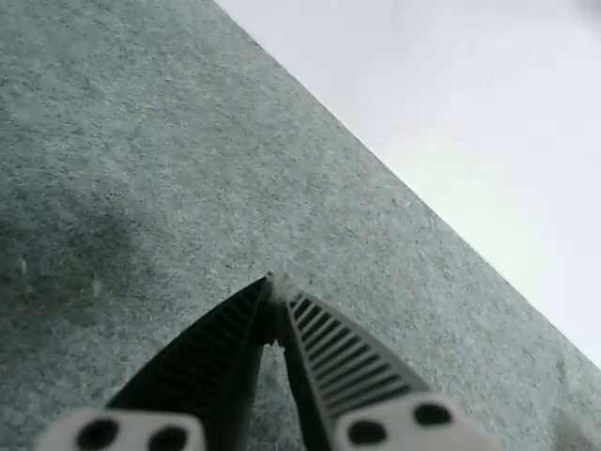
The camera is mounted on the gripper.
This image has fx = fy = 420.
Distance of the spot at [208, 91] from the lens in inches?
14.2 inches

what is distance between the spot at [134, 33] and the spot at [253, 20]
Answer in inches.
5.3 inches

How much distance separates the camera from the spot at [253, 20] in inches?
17.3 inches

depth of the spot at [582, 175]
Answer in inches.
14.1 inches

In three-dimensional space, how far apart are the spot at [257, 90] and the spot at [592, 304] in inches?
14.9 inches

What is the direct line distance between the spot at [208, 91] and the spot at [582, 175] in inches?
12.8 inches

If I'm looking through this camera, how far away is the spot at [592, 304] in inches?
16.0 inches

